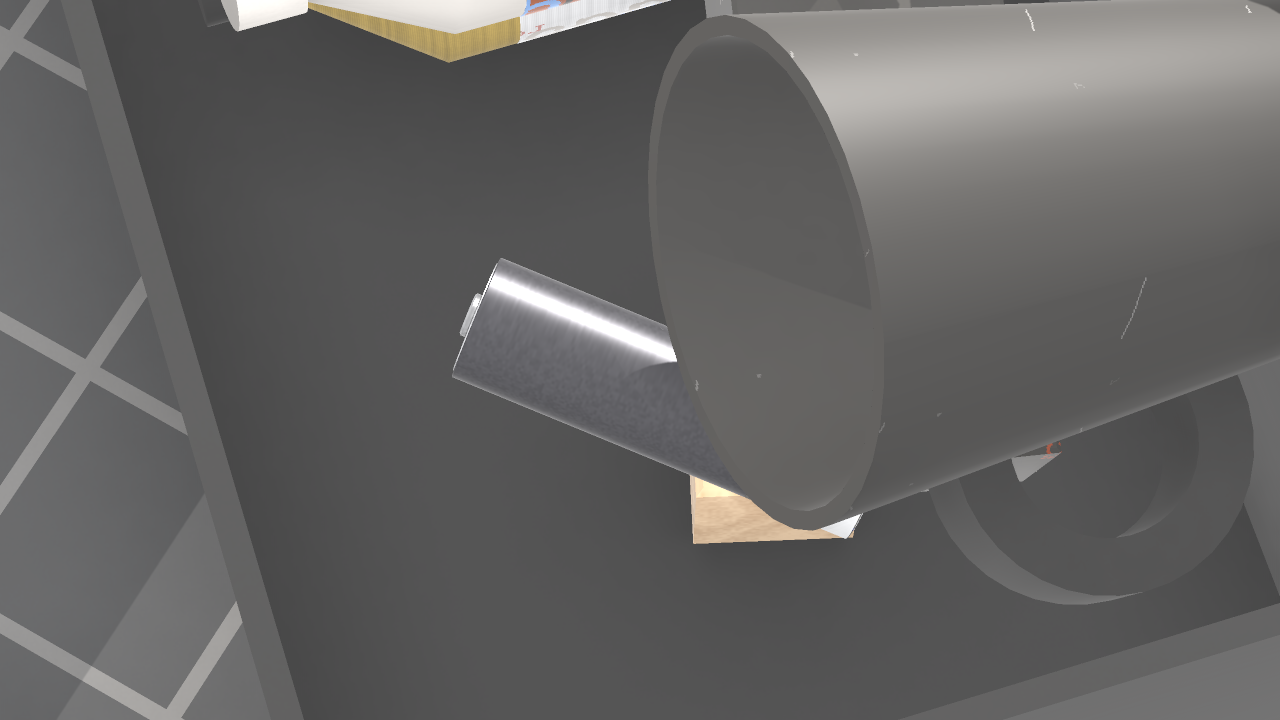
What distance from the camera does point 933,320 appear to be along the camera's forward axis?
568mm

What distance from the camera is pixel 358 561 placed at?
789 millimetres

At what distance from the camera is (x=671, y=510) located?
79.3 centimetres

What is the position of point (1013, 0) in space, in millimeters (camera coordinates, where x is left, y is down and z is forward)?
(-78, -75, 833)

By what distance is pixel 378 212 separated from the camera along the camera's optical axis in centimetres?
81.6

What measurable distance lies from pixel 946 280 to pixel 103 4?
0.312 m

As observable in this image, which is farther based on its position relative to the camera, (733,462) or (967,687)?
(967,687)

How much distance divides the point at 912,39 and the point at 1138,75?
35mm

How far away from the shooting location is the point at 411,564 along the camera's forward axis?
789 millimetres

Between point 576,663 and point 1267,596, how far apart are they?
0.137 metres

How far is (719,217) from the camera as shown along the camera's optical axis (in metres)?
0.632

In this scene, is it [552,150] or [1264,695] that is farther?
[552,150]

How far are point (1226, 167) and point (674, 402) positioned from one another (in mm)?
101

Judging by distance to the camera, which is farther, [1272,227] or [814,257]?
[814,257]

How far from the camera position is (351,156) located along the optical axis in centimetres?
82.0

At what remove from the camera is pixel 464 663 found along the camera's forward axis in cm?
78.2

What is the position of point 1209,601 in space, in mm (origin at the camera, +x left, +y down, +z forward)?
(-112, 48, 787)
